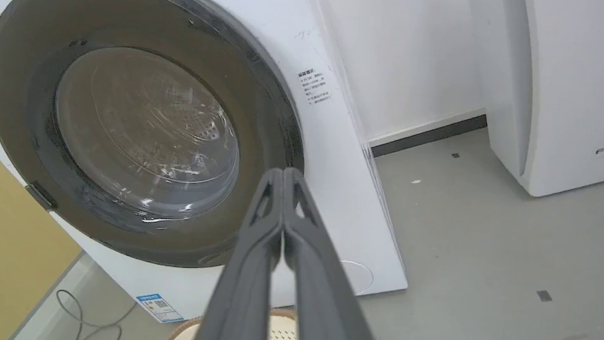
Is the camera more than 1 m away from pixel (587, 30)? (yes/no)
No
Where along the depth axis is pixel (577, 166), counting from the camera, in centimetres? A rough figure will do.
About 64 cm from the camera.
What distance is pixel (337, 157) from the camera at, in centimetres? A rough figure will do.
Maybe 46 cm.
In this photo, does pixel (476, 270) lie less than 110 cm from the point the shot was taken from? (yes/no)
Yes
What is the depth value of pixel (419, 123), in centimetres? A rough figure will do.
That's 97 cm.
